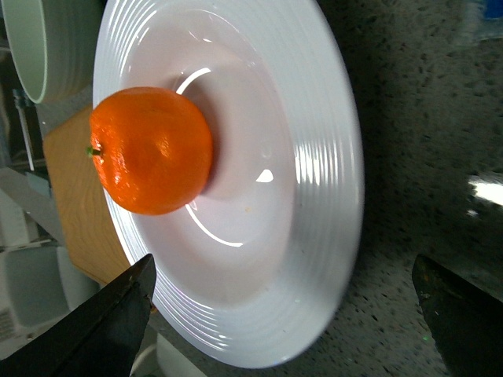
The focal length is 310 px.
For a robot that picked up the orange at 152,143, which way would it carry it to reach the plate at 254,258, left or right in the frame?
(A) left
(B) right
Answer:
B
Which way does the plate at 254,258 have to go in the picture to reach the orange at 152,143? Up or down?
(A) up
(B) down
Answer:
A
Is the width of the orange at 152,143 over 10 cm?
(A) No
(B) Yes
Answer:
A
